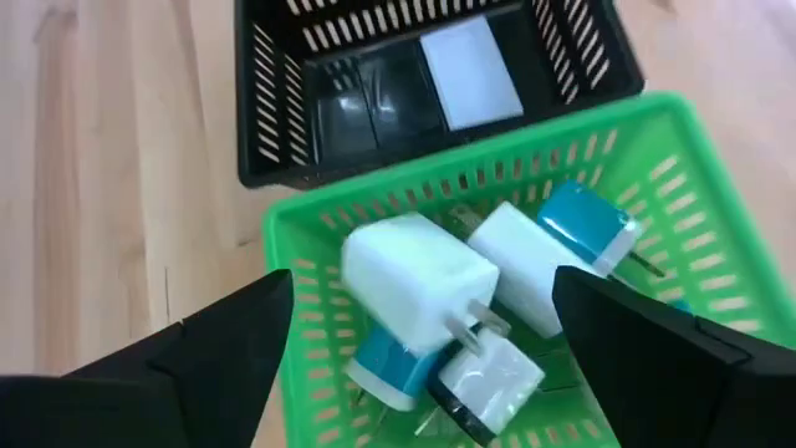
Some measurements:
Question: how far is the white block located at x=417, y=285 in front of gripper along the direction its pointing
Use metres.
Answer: 0.035 m.

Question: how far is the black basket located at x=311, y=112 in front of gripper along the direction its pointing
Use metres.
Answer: 0.134 m.

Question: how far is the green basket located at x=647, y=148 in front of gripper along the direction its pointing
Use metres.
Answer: 0.048 m.

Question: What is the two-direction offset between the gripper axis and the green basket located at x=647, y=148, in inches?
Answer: Right 3.1 in, up 1.2 in.

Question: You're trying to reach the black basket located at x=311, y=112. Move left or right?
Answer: Left.

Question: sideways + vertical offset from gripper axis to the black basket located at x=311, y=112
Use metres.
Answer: Left 0.058 m, up 0.033 m.

